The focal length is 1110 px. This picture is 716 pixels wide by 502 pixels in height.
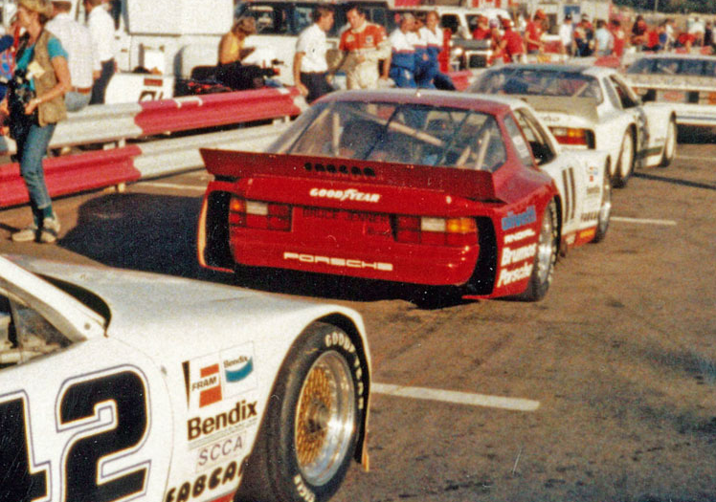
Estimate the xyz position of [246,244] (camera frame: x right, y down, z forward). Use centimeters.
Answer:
(-65, -4, 643)

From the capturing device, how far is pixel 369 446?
4670mm

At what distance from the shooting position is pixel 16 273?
116 inches

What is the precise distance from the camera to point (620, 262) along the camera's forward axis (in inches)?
339

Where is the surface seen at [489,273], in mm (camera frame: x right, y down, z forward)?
(743, 129, 6254)

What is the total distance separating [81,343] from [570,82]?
31.0 feet

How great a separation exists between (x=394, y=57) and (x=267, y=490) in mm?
12092

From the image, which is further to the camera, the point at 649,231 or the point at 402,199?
the point at 649,231

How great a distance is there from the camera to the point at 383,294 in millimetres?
7022

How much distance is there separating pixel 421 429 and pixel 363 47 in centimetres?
795

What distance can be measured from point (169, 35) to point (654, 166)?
8.98 m

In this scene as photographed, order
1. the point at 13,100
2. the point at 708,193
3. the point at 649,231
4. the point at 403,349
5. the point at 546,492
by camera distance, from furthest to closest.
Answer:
the point at 708,193 → the point at 649,231 → the point at 13,100 → the point at 403,349 → the point at 546,492

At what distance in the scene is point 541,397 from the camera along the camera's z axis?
17.6ft

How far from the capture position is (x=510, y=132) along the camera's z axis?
709cm

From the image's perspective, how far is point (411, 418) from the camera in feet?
16.4

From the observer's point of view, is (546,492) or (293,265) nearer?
(546,492)

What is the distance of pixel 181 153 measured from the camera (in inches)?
448

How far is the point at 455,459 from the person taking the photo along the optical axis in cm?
453

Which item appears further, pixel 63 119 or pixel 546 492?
pixel 63 119

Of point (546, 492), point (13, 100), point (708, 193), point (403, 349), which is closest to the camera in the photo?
point (546, 492)

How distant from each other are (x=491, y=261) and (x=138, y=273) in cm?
265

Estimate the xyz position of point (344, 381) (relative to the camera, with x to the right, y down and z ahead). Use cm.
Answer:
(-5, 48, 410)

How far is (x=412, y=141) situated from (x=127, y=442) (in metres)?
4.21
